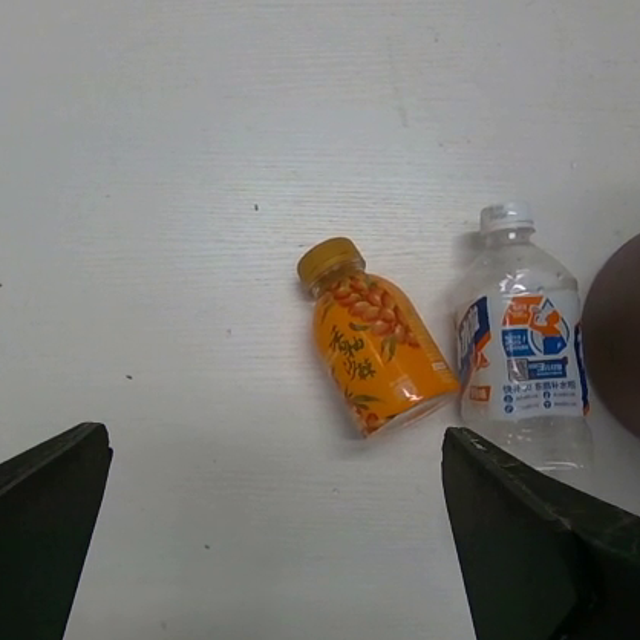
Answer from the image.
Tell me how much farther the gripper must advance to line up with the bottle @ [391, 374]. Give it in millimeters. 123
The bottle @ [391, 374]: left or right of the hand? right
